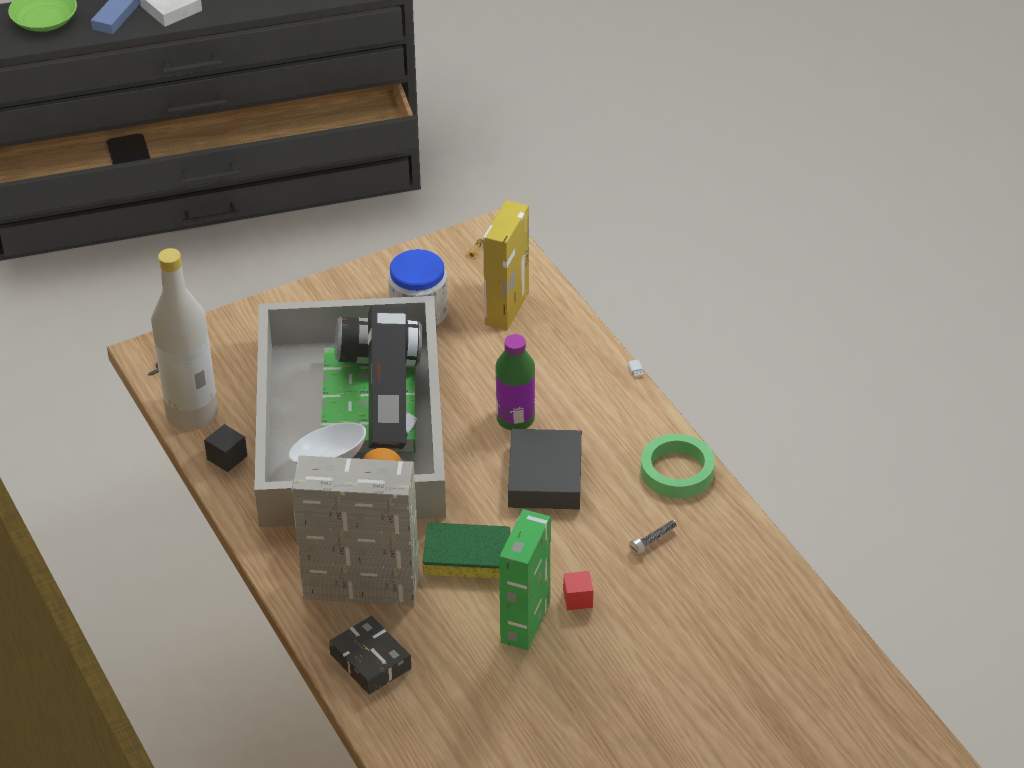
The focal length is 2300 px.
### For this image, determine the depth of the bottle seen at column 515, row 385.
3.26 m

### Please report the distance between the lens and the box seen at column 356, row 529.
2.99 m

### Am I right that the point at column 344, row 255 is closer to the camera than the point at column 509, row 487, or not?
No

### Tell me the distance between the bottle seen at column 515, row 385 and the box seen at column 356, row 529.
0.39 m

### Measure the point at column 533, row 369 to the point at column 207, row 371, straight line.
0.46 m

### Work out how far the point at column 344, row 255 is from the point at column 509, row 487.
1.46 m

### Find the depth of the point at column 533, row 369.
3.27 m

